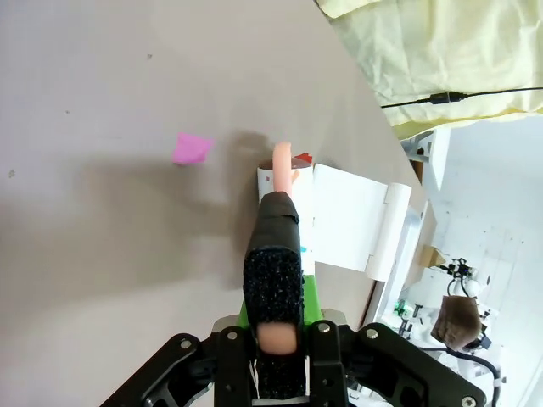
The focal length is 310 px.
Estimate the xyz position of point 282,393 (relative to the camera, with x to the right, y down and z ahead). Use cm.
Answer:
(0.2, 6.5, 10.3)

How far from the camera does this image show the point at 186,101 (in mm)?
173

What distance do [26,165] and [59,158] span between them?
1.8cm

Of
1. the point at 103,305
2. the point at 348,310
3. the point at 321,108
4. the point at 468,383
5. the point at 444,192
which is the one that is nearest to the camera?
the point at 468,383

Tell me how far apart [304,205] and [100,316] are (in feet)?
0.515

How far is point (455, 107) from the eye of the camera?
0.484 meters

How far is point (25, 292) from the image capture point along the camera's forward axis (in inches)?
4.56

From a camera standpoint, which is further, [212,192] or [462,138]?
[462,138]

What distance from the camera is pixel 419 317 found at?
2.202m

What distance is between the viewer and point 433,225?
271.5 centimetres

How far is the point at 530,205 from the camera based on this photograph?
289.1 centimetres

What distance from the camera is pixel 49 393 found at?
0.426ft

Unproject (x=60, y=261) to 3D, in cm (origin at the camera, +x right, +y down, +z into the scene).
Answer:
(-11.4, 2.2, 13.2)

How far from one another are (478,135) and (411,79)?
3247 mm

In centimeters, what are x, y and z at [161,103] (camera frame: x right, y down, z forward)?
(-6.7, -6.6, 15.9)

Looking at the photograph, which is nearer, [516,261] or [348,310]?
[348,310]

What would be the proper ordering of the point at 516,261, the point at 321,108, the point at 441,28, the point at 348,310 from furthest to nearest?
the point at 516,261 → the point at 348,310 → the point at 441,28 → the point at 321,108

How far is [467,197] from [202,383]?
411.5cm

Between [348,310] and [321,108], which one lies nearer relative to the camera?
[321,108]

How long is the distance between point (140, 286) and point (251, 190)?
0.380 feet

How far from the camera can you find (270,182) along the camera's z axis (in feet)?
0.765

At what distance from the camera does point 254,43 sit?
8.00 inches

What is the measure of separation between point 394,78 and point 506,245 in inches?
143.97
